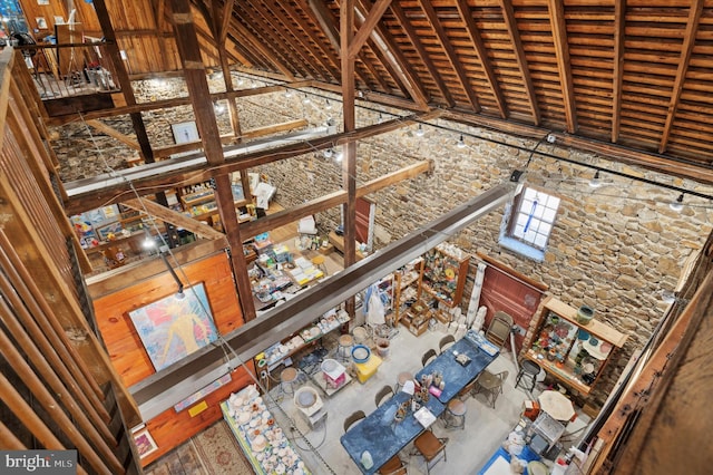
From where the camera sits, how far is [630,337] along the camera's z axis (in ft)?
20.5

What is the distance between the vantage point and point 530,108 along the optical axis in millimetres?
5926

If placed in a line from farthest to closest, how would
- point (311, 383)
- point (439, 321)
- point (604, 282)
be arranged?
point (439, 321) → point (311, 383) → point (604, 282)

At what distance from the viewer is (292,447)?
5.78 meters

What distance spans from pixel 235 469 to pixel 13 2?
479 inches

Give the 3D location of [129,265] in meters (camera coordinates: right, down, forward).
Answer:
(-3.08, 0.39, 4.88)

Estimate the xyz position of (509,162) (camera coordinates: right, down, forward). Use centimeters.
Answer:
(295, -145, 690)

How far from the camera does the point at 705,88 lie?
13.2 feet

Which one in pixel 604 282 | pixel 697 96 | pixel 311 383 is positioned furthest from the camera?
pixel 311 383

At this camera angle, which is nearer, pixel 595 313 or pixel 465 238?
pixel 595 313

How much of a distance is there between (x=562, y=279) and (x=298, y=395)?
17.7 ft

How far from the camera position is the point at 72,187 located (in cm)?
552

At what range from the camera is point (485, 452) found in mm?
6367

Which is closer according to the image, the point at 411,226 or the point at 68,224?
the point at 68,224

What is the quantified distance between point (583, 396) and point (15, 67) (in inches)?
383

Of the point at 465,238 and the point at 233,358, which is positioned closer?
the point at 233,358

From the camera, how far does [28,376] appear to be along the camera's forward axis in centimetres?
109

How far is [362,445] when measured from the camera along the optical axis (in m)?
5.60

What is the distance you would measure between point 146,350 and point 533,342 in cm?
718

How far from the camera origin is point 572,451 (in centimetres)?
450

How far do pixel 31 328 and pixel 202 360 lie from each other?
6.72 feet

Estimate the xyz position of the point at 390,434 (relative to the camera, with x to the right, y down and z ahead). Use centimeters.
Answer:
(54, 314, 573)

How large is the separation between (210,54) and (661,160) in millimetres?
12877
